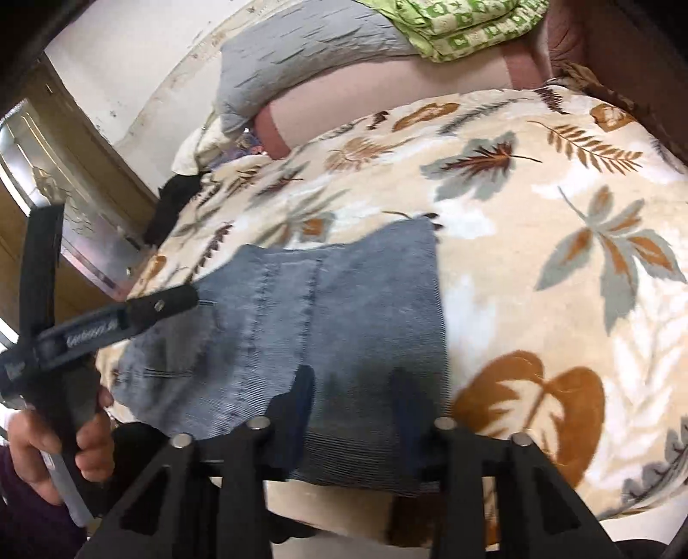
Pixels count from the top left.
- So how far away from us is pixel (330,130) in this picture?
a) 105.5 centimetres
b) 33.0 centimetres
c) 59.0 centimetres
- c) 59.0 centimetres
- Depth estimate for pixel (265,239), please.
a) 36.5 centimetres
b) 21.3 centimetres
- a) 36.5 centimetres
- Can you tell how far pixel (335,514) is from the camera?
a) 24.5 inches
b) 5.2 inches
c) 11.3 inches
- b) 5.2 inches
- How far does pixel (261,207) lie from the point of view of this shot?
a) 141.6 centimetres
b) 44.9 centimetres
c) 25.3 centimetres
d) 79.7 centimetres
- b) 44.9 centimetres
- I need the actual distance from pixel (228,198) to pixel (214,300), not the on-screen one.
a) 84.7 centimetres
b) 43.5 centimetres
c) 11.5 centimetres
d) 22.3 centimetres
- b) 43.5 centimetres
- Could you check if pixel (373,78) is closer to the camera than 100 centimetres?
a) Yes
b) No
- a) Yes
